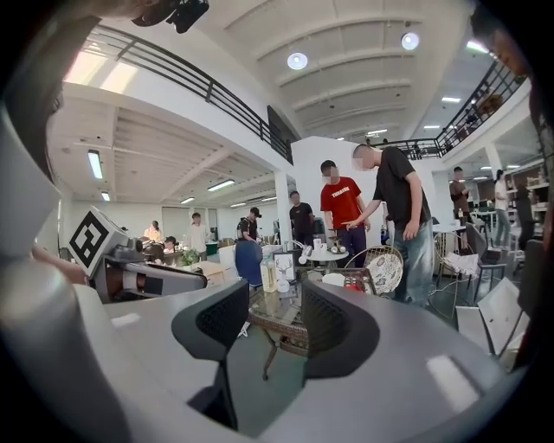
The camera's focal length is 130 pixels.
Q: Depth comparison between the surface at 267,216 and the surface at 280,170: which is farther? Reply in plain English.
A: The surface at 267,216, it's more distant.
Q: Could you figure out which of the surface at 324,274 and the surface at 367,131 is farther away? Reply in plain English.
A: The more distant is the surface at 367,131.
Q: Relative to the camera, is the surface at 224,121 nearer than the surface at 302,206? (yes/no)
A: yes
Q: distance camera the surface at 215,152
I need it in metres. Reply in plain English.
A: Looks like 2.34 m.
Q: If you measured straight from the surface at 302,206 to the surface at 280,170 with a ruler, what would you get (metres)? Reply in plain English.
A: Straight line: 1.26 m.
Q: Find the real distance, not the image one, between the surface at 224,121 and the surface at 367,131. I need it in metres. Reply in plain English.
A: Close to 6.67 m.
